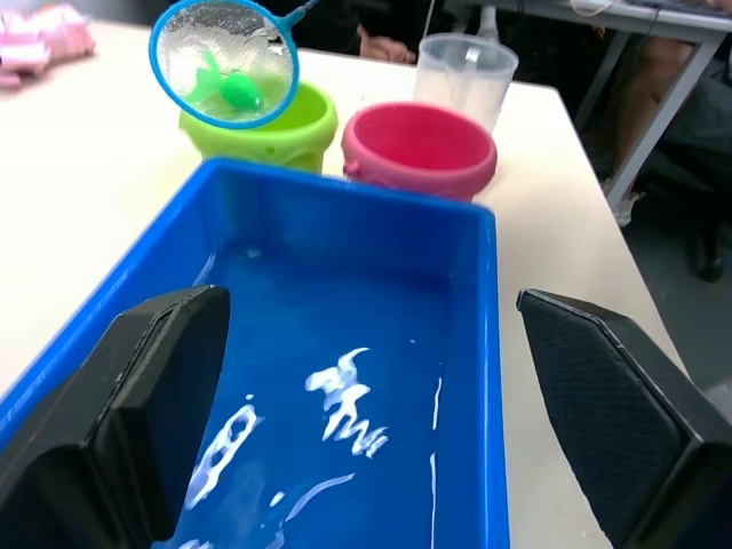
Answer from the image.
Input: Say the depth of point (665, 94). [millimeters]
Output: 1073 millimeters
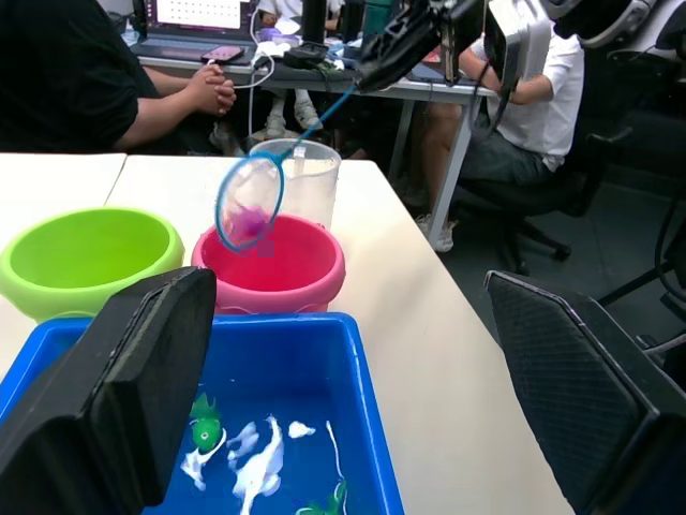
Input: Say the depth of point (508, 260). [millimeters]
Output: 1714 millimeters
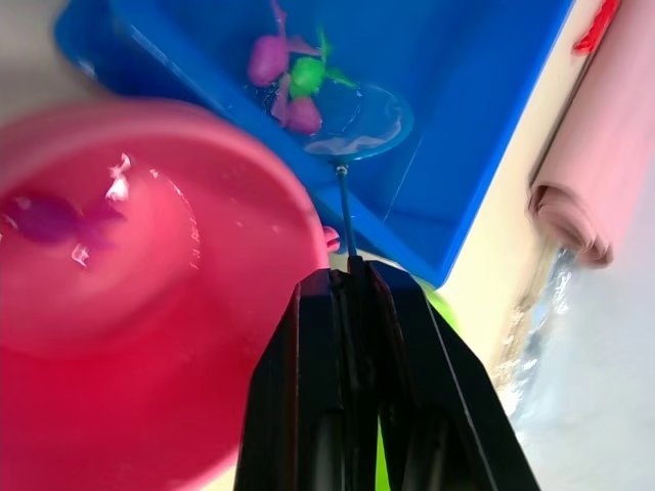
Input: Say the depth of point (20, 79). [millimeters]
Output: 127 millimeters
